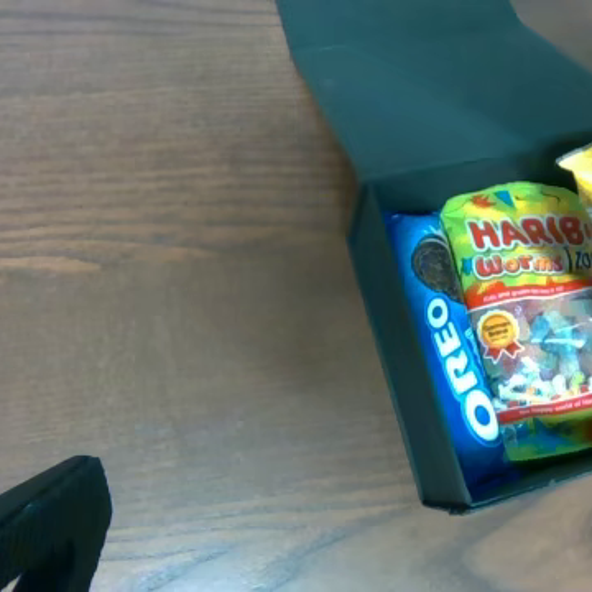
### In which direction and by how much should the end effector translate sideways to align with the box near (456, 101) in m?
right 0.073

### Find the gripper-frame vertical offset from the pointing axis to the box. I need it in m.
up 0.032

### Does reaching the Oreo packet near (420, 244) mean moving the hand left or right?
right

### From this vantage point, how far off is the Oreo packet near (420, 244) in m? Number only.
0.328

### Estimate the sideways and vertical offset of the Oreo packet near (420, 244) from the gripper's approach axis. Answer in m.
right 0.044 and down 0.043

